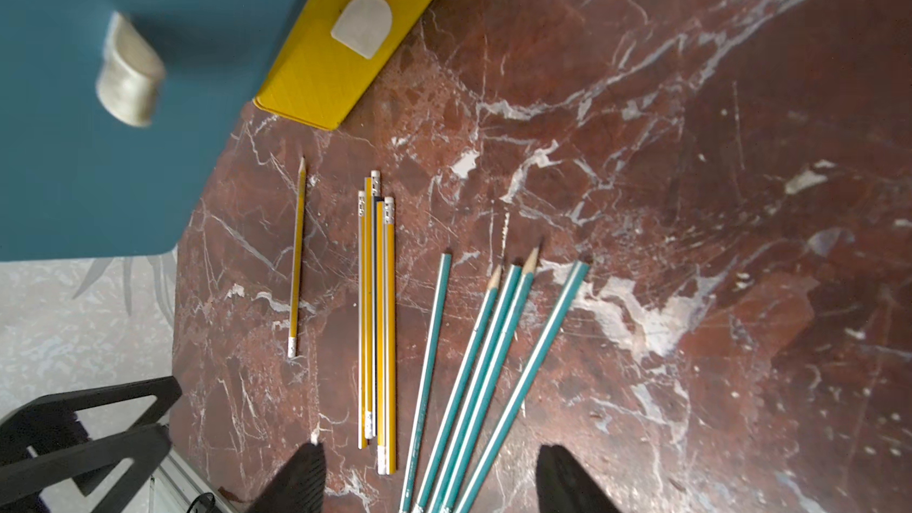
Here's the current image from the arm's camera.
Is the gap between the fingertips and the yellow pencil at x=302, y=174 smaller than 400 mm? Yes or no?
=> yes
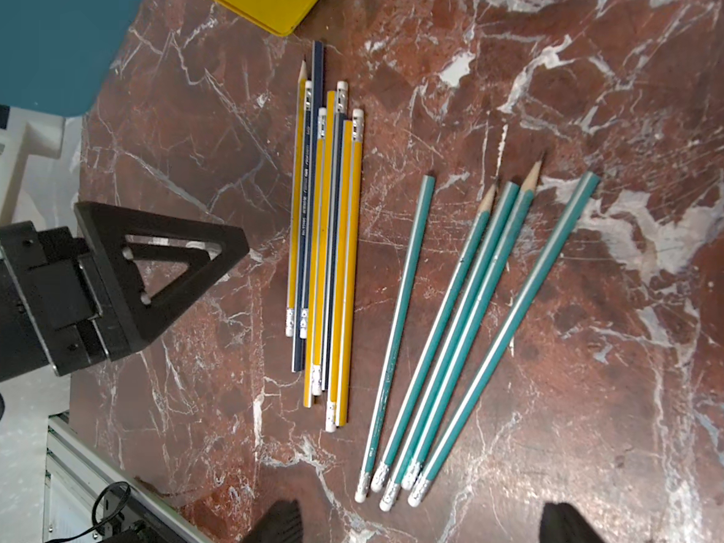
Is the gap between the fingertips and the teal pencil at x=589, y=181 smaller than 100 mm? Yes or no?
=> no
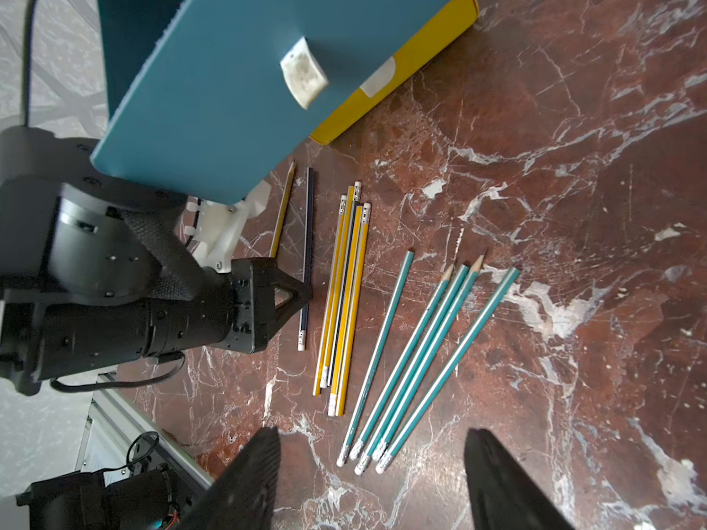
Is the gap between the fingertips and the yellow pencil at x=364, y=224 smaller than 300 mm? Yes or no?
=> yes
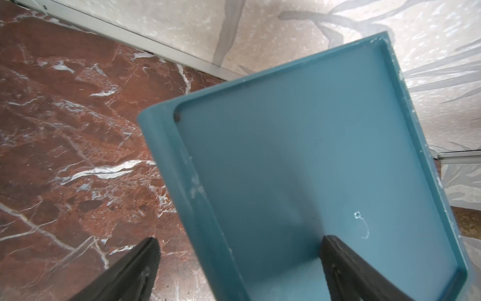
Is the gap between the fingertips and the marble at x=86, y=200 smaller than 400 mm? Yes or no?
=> yes
